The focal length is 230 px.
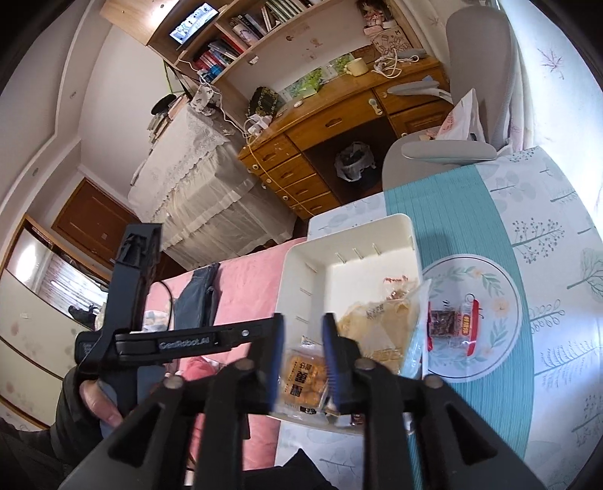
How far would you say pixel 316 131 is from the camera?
3.371 ft

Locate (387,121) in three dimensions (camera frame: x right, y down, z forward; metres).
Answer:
(0.410, -0.663, 0.909)

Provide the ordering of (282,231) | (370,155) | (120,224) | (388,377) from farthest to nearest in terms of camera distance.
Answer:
(120,224) → (282,231) → (370,155) → (388,377)

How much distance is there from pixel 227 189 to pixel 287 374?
1276 mm

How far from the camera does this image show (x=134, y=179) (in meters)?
1.703

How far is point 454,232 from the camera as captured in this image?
1.152 feet

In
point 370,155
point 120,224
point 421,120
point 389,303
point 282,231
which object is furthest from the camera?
point 120,224

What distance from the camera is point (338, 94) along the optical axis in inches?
34.18

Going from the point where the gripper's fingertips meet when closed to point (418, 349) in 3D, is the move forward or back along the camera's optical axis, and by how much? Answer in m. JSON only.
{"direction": "forward", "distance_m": 0.085}

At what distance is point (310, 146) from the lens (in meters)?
1.109

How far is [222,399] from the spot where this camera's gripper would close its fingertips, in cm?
7.2

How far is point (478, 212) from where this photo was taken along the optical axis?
1.087 ft

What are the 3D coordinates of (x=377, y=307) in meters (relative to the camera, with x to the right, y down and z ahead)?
(0.096, 0.062, 0.282)

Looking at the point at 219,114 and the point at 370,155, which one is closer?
the point at 219,114

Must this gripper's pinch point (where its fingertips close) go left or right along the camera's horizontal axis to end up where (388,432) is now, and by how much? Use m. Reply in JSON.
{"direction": "right", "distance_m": 0.025}

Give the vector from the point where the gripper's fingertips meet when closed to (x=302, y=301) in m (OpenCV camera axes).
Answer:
(-0.001, 0.049, 0.332)

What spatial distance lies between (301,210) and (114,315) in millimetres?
1489

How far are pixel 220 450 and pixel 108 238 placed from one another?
3614mm

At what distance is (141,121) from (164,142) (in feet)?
2.398

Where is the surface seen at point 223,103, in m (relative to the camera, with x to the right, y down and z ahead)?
(-0.499, -0.988, 1.152)

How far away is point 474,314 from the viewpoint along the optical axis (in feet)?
0.875

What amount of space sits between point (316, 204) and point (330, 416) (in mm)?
1354

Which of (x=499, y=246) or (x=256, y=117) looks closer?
(x=499, y=246)

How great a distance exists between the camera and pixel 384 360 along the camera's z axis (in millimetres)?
223

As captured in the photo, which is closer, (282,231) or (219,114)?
(219,114)

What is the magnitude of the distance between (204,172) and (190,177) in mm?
169

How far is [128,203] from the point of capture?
2589mm
